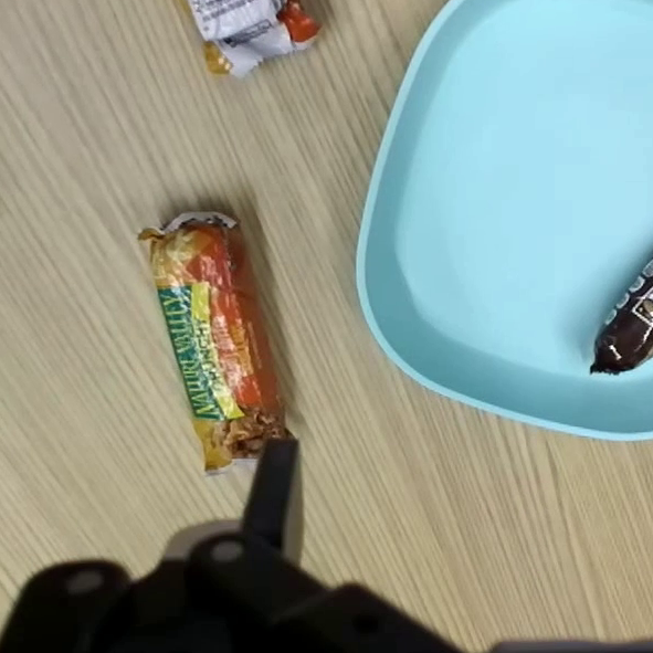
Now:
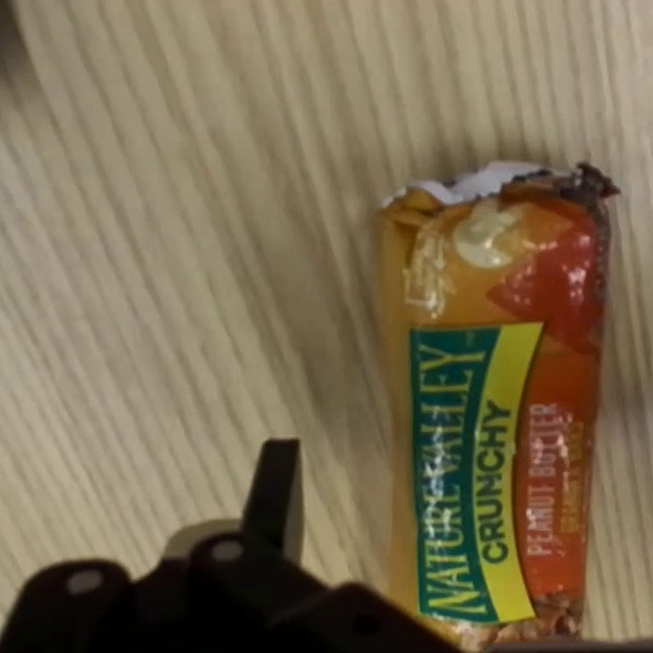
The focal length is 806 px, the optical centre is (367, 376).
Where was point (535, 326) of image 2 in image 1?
[205, 283]
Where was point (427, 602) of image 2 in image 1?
[195, 411]
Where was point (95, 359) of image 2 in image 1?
[44, 311]
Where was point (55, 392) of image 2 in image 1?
[29, 327]
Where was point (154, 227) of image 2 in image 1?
[57, 250]
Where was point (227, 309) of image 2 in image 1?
[96, 284]
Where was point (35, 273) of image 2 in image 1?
[12, 275]
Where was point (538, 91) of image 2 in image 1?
[210, 176]
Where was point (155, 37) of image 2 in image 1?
[43, 171]
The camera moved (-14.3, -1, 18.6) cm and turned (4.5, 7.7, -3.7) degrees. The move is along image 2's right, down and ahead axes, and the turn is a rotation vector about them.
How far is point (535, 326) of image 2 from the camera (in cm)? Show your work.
Match in image 1: (205, 283)
Lens distortion: small
With the camera's turn undone = (205, 283) rotated by (-4.5, -7.7, 3.7) degrees = (95, 330)
Disparity in x = 95 - 535 = -440 px
Pixels from centre = 95 - 367 = -272 px
Depth = (focal length · move right - pixels from centre · move ahead) / disparity = (806 · (-14.3) - (-272) · 18.6) / (-440) = (-11525.8 - (-5059.2)) / (-440) = -6466.6 / (-440) = 14.7 cm
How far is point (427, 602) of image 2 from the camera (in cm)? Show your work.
Match in image 1: (195, 411)
Lens distortion: small
With the camera's turn undone = (195, 411) rotated by (-4.5, -7.7, 3.7) degrees = (72, 462)
Disparity in x = 72 - 427 = -355 px
Pixels from centre = 72 - 367 = -295 px
Depth = (focal length · move right - pixels from centre · move ahead) / disparity = (806 · (-14.3) - (-295) · 18.6) / (-355) = (-11525.8 - (-5487)) / (-355) = -6038.8 / (-355) = 17.0 cm
